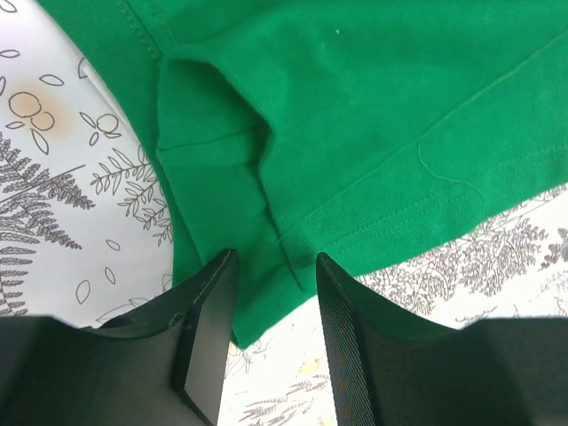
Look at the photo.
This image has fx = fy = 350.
How far from the camera would you say the surface at <290, 69> is?
Answer: Roughly 4.8 inches from the viewpoint.
What's the range from the camera to the surface at <303, 108>?
Answer: Approximately 5.2 inches.
Measure how far the surface at <124, 244> and the surface at <290, 69> are from each other.
Answer: Straight line: 3.7 inches.
Q: distance between the surface at <427, 241> and the surface at <142, 295>?
Answer: Around 5.6 inches, point to point.
Estimate, in the real 3D scene, the distance from the surface at <303, 108> to the surface at <153, 90>.
Answer: Roughly 2.1 inches.
Depth reading at the surface at <153, 90>?
Answer: 4.6 inches, roughly.
the depth at the surface at <142, 295>?
Answer: Its depth is about 6.1 inches.
Could you estimate how far the surface at <124, 244> is from the camera?
Answer: It's about 5.5 inches away.
